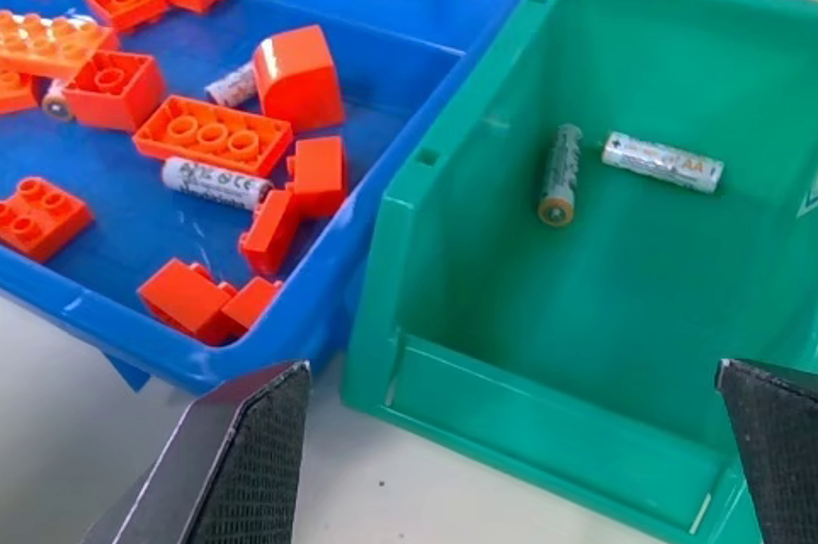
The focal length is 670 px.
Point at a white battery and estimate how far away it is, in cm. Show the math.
Pixel: (672, 165)
Endpoints: (604, 146), (718, 178)
Size in the image = sqrt((718 - 604)**2 + (178 - 146)**2) = 118 px
Physical size ~ 5.0 cm
Depth = focal length * physical size / size in the image = 670 * 5.0 / 118 = 28.4 cm
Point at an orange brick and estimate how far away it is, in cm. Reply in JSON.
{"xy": [26, 43], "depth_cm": 31.7}
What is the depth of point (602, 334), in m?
0.257
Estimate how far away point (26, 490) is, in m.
0.233
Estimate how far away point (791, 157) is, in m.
0.269
